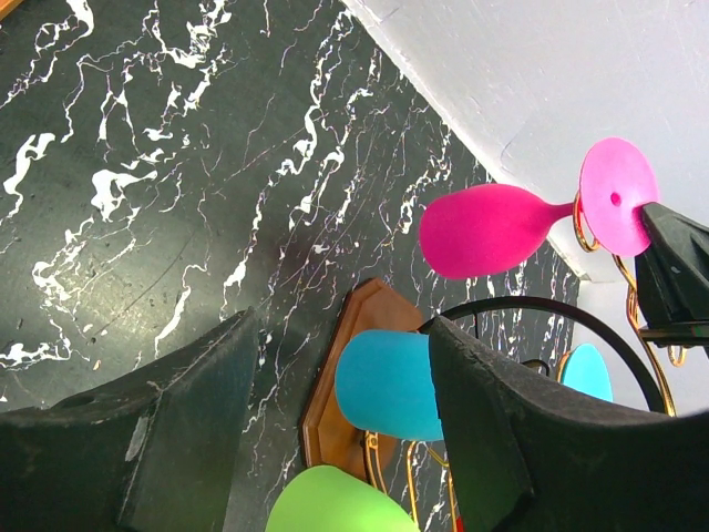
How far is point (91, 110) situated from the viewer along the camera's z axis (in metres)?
0.328

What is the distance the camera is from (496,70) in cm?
56.4

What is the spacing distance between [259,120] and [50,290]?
23.9cm

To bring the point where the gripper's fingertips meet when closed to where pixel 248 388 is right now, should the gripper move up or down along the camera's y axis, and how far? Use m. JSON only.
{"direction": "down", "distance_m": 0.020}

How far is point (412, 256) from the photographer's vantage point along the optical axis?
1.856 feet

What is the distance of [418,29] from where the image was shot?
542 mm

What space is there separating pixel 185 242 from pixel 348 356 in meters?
0.170

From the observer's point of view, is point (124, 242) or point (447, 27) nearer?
point (124, 242)

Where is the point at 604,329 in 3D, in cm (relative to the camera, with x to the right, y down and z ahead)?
(21.0, 5.0, 35.0)

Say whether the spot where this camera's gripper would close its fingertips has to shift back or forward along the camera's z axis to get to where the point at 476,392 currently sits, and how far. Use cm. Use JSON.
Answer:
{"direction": "back", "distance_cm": 5.6}

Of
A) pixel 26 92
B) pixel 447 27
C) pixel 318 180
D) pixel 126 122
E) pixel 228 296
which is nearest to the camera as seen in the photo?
pixel 26 92

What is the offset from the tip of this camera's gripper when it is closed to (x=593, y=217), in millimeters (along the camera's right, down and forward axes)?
(148, -49, 106)

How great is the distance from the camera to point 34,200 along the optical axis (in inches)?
11.82

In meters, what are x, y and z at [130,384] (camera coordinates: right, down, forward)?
(-0.043, 0.023, 0.085)

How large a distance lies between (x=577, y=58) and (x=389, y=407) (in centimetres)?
48.5

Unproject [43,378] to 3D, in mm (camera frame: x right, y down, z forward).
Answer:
(-210, 76, 296)

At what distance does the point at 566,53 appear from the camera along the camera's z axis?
51.8 centimetres

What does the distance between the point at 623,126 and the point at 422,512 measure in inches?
22.79

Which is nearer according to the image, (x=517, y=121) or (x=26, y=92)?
(x=26, y=92)

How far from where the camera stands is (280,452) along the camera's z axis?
415mm

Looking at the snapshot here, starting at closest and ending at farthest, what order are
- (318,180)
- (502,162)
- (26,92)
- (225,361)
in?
(225,361), (26,92), (318,180), (502,162)

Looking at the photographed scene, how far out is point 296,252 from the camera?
44.4cm

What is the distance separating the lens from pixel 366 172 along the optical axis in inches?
20.45

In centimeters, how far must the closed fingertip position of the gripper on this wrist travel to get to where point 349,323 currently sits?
32.3

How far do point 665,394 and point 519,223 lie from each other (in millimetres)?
155

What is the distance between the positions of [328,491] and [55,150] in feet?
0.999

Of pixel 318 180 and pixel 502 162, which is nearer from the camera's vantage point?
pixel 318 180
